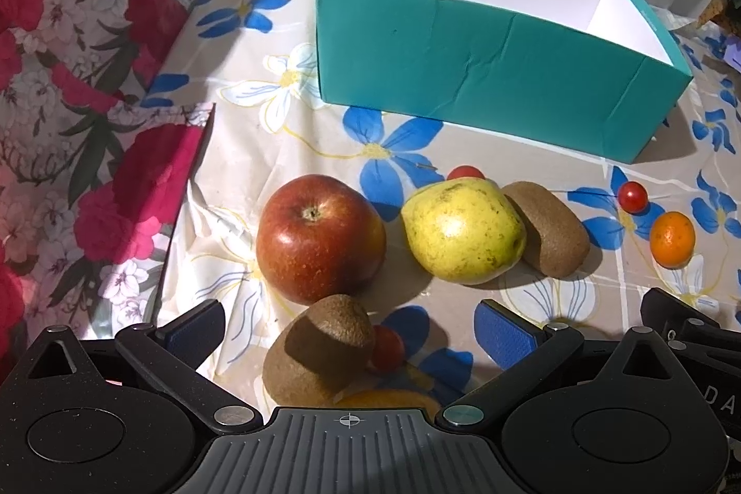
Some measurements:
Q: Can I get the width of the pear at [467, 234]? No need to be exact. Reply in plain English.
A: It measures about 6 cm.
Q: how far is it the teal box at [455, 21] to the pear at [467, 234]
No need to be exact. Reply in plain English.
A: Approximately 13 cm.
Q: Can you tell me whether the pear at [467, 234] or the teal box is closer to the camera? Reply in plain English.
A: Pretty sure it's the pear.
